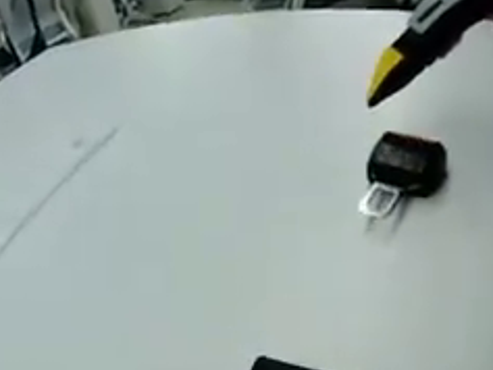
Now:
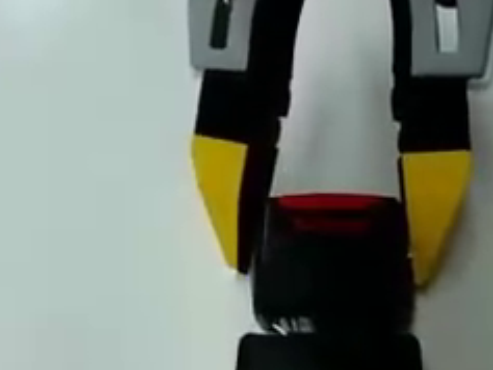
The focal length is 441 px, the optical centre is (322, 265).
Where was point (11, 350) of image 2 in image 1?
[117, 326]
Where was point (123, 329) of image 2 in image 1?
[201, 332]
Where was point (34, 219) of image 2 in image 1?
[155, 246]
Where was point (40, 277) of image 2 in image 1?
[151, 286]
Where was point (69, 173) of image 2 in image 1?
[188, 221]
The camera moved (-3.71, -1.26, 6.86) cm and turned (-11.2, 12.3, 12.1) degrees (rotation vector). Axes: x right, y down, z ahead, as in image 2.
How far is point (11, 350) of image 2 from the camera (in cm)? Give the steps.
Match in image 1: (117, 326)
Lens distortion: too large to triangulate
Depth by eye: about 14.5 cm
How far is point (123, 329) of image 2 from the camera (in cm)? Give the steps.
Match in image 1: (201, 332)
Lens distortion: too large to triangulate
Depth by eye: about 14.9 cm
